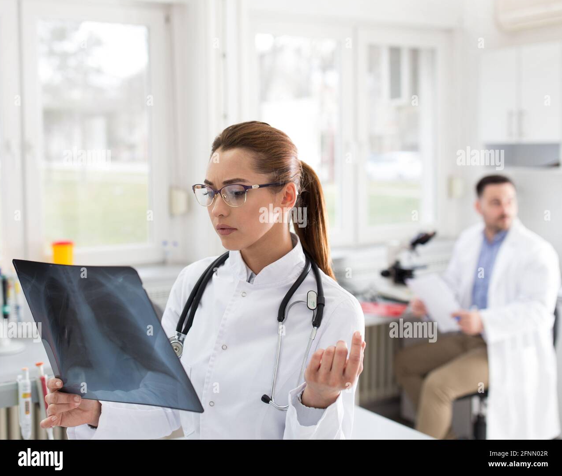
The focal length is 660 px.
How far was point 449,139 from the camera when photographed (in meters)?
4.35

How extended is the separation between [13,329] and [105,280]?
5.90 ft

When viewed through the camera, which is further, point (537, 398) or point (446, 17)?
point (446, 17)

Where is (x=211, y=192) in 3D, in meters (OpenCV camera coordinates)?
(-0.14, -0.09, 1.29)

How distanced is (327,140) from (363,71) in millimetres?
464

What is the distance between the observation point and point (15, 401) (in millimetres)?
2262

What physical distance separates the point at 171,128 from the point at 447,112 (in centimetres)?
191

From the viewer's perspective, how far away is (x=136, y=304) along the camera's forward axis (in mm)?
1143

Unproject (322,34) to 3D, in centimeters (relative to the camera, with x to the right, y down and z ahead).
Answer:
(24, -115, 376)

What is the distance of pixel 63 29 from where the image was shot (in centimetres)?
308

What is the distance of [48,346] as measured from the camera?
1189mm

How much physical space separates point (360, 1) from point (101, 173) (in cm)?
176

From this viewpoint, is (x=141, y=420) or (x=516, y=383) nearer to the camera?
(x=141, y=420)

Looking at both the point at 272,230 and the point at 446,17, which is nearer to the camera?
the point at 272,230

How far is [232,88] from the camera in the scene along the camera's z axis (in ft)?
10.7

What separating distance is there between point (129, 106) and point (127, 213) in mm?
531

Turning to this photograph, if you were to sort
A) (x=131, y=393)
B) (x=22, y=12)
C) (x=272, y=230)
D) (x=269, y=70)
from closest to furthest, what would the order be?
(x=131, y=393), (x=272, y=230), (x=22, y=12), (x=269, y=70)

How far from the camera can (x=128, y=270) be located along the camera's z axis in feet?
3.69

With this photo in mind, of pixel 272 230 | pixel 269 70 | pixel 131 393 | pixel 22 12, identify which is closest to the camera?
pixel 131 393

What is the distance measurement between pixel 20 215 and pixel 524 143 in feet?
9.36

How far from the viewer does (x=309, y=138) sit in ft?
12.6

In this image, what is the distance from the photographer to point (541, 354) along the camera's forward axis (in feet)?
10.1

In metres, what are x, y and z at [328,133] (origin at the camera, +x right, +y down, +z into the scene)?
(0.28, -0.61, 3.90)
